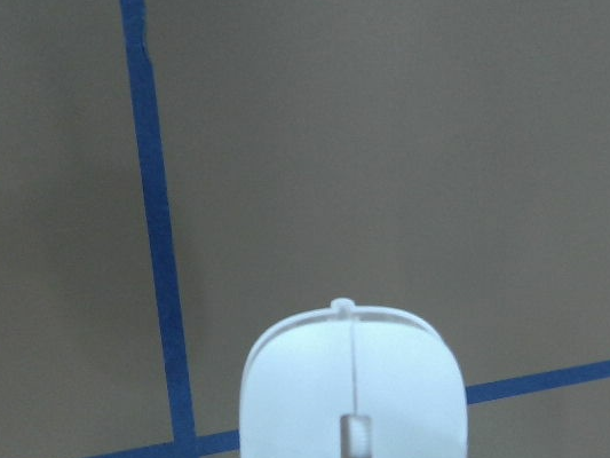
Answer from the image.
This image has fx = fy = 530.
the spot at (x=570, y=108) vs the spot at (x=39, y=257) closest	the spot at (x=39, y=257)
